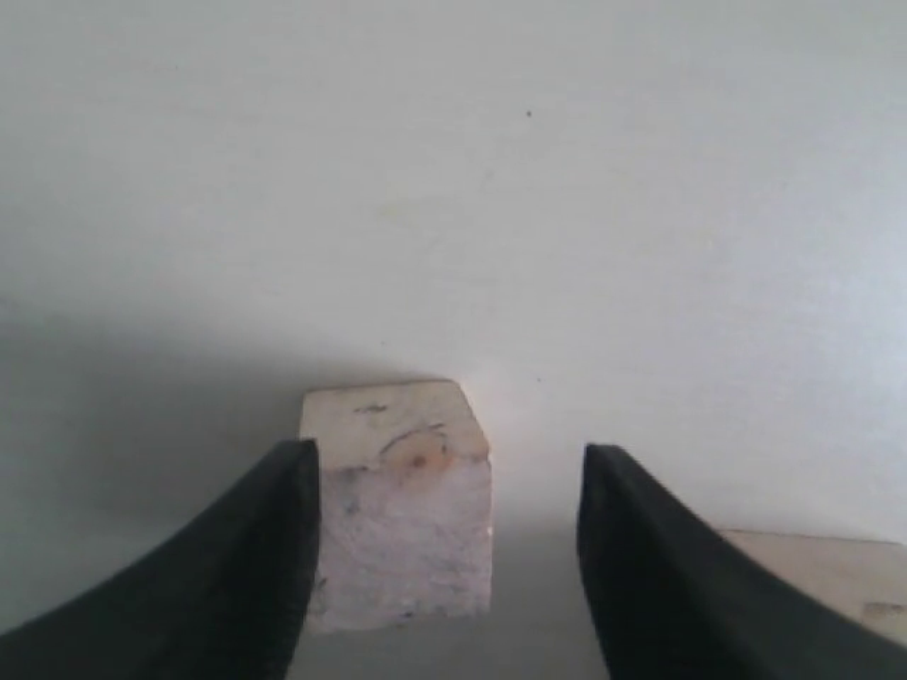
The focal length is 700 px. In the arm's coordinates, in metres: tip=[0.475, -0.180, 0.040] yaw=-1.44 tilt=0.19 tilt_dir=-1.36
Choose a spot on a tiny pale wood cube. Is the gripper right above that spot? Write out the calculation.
Tiny pale wood cube: at (404, 558)
Spot straight below the gripper: (433, 419)
Error right in the image ≈ -0.008 m
Error up in the image ≈ -0.026 m
Image right, in the arm's axes = (cos(yaw), sin(yaw)) = (cos(-1.44), sin(-1.44)) = (0.130, -0.991)
Image up, in the arm's axes = (-sin(yaw), cos(yaw)) = (0.991, 0.130)
Move = error right · image right + error up · image up = -0.008 · (0.130, -0.991) + (-0.026) · (0.991, 0.130) = (-0.027, 0.005) m
New position = tip + move = (0.475, -0.180) + (-0.027, 0.005) = (0.448, -0.175) m
Distance to move = √((-0.027)² + 0.005²) = 0.027 m
Lined up (within 0.02 m)? 0.027 ≥ 0.02, so no
